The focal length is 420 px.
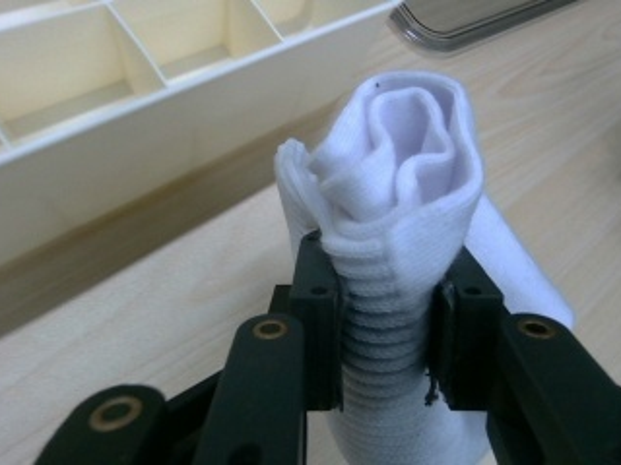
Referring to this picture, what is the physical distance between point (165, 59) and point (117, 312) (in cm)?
13.0

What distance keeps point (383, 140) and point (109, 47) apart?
16.2 cm

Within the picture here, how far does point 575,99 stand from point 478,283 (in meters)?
0.302

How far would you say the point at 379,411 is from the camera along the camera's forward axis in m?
0.090

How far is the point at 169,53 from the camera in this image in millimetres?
222

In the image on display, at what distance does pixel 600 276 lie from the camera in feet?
0.838

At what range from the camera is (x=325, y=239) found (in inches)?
3.46

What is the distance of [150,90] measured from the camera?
0.195m

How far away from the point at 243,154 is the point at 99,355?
0.371 feet

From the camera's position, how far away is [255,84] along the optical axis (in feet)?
0.541

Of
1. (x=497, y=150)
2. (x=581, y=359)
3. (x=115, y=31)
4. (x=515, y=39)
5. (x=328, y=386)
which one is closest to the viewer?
(x=581, y=359)

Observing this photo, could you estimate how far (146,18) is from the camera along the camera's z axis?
195mm

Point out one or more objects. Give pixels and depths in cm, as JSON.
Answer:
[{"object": "rolled white sock", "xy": [394, 204], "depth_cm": 8.5}]

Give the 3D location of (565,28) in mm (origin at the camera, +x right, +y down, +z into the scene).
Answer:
(209, -168, 326)

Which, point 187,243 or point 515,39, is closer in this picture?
point 187,243

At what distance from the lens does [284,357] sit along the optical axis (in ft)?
0.208

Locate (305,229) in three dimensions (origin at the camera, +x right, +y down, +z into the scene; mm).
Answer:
(-1, -1, 105)

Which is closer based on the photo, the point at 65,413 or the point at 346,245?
the point at 346,245
